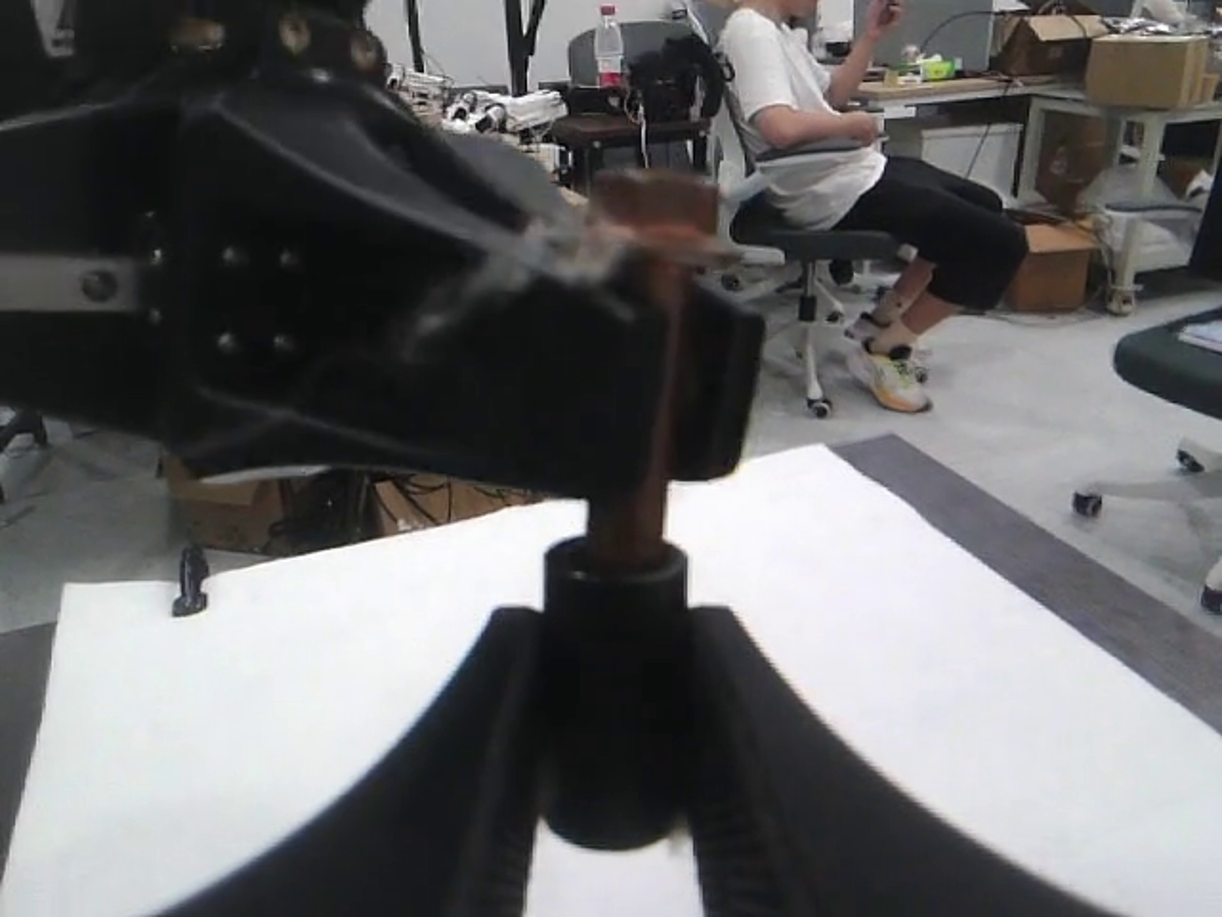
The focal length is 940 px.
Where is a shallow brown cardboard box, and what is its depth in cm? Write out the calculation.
Position in the image: (1135, 71)
Endpoints: (1146, 108), (1148, 37)
Apparent span = √((1148 - 1146)² + (108 - 37)²) = 71 px
Actual span ≈ 19.4 cm
Depth = focal length × actual span / apparent span = 940 × 19.4 / 71 = 256.8 cm
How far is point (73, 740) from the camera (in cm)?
53.6
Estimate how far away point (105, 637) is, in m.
0.62
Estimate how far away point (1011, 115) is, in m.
3.28
